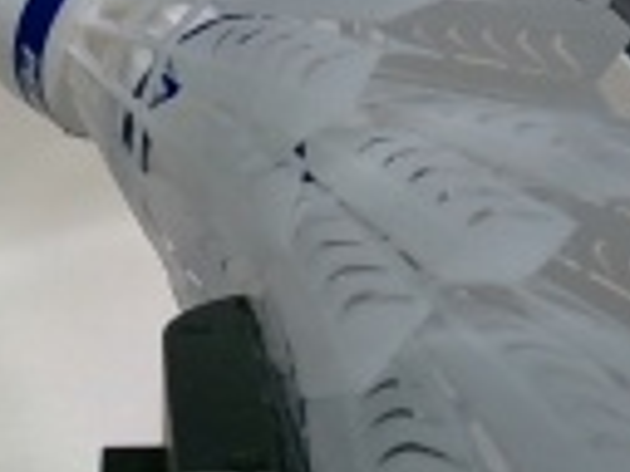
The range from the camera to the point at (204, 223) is 11cm.
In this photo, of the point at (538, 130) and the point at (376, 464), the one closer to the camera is the point at (376, 464).
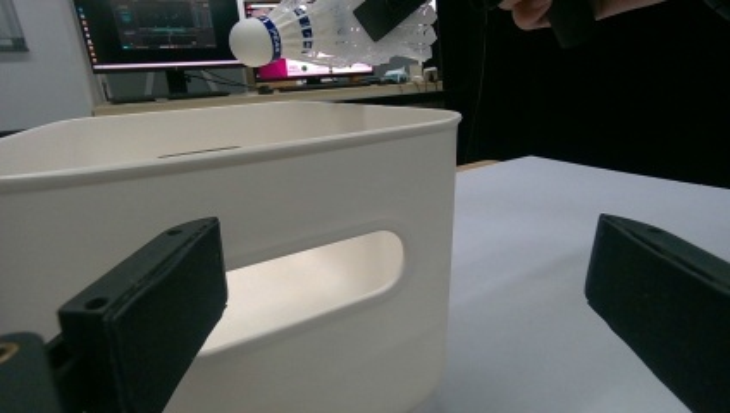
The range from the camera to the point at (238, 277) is 33cm.
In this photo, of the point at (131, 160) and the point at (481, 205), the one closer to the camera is the point at (131, 160).
